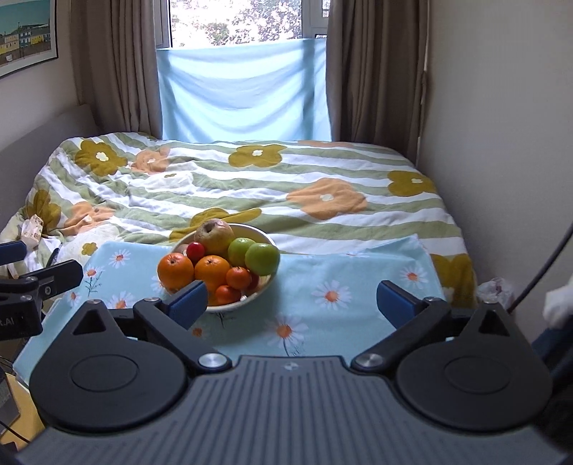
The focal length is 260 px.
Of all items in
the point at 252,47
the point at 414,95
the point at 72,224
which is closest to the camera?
the point at 72,224

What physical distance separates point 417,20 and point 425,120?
58.1 centimetres

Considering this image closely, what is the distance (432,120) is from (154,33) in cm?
168.6

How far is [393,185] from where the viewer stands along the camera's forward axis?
1030 mm

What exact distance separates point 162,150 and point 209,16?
35.22 inches

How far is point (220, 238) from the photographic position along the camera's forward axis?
42.9cm

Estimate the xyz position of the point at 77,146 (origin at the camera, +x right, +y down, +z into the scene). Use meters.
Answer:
(-1.114, -0.384, 1.029)

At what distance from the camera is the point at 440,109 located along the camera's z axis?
3.565 feet

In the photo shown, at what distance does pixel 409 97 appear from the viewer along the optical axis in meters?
1.274

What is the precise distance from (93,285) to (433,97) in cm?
154.3

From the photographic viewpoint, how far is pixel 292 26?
4.237ft

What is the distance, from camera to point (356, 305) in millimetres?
388

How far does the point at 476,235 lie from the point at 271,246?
892 mm

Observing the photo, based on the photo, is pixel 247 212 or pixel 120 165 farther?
pixel 120 165

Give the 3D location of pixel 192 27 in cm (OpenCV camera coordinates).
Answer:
(-61.3, -121.2, 127.0)

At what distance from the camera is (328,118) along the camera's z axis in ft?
4.981

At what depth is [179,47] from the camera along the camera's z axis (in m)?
1.330

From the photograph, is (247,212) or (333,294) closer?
(333,294)

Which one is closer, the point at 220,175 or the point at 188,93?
the point at 220,175

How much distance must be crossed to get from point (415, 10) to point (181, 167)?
1472 mm

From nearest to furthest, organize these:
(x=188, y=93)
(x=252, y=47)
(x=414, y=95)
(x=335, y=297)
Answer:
(x=335, y=297) < (x=414, y=95) < (x=252, y=47) < (x=188, y=93)

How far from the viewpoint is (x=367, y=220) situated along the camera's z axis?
0.839 meters

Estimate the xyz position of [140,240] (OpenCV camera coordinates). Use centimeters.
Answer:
(-48.4, 6.9, 76.9)
